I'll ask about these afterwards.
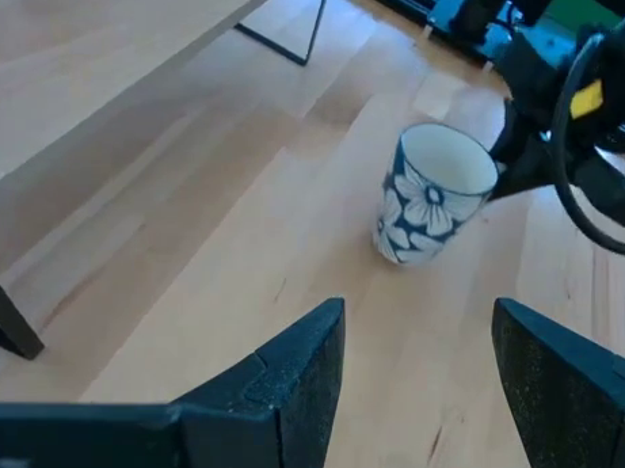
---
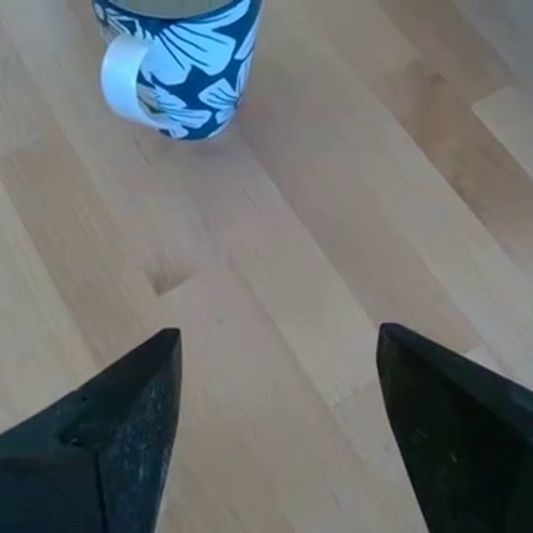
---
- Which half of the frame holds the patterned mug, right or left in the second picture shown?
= left
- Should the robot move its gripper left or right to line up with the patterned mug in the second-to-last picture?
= right
